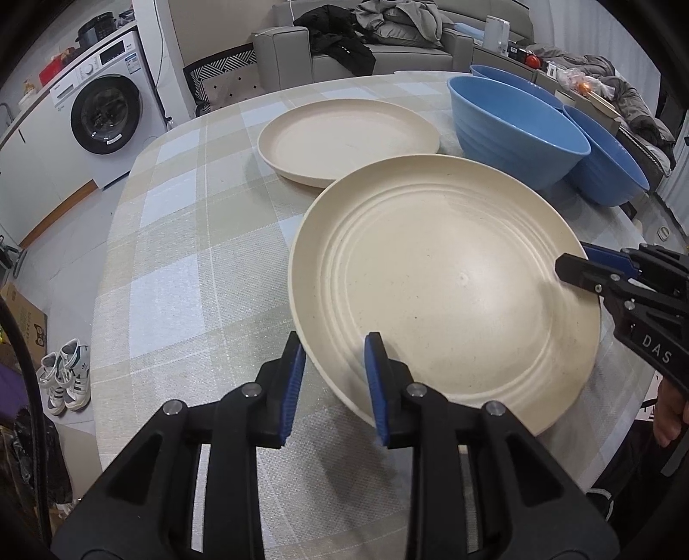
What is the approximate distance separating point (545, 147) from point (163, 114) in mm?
2194

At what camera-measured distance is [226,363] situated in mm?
181

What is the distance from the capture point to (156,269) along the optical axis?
9.27 inches

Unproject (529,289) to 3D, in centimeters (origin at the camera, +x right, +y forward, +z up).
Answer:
(16.7, 18.0, -1.3)

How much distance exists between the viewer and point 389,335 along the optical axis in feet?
0.53

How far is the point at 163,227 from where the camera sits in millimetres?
272

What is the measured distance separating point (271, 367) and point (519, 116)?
17.51 inches

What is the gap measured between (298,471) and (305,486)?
0.01 metres

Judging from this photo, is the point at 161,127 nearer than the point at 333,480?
No

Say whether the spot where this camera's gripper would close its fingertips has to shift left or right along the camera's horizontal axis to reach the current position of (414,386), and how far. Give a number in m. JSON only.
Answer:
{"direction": "right", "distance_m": 0.027}

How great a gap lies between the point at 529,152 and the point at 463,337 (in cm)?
19.8

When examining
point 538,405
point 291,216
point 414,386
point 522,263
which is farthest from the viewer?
point 291,216

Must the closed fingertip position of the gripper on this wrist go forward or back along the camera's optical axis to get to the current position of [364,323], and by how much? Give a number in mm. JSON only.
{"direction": "forward", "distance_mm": 34}

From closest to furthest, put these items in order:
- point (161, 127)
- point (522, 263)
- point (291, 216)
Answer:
point (522, 263) → point (291, 216) → point (161, 127)

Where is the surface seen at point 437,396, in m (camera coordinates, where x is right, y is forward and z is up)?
(0.033, 0.073, -0.039)

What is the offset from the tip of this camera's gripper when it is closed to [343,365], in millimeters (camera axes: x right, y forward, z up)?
(5, 10, -16)

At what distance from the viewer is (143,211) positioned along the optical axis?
29.7cm

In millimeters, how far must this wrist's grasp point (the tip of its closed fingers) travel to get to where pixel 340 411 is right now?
63

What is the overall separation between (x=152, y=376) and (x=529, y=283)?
33.0cm

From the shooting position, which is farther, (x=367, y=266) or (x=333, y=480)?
(x=367, y=266)

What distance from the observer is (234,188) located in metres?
0.30

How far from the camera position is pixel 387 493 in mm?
123

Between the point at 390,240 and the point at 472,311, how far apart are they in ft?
0.28

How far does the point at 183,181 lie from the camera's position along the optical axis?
0.33 meters

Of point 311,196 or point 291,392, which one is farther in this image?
point 311,196

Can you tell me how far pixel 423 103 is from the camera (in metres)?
0.43

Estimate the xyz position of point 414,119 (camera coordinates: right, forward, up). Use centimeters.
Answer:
(12.3, 34.2, 23.7)
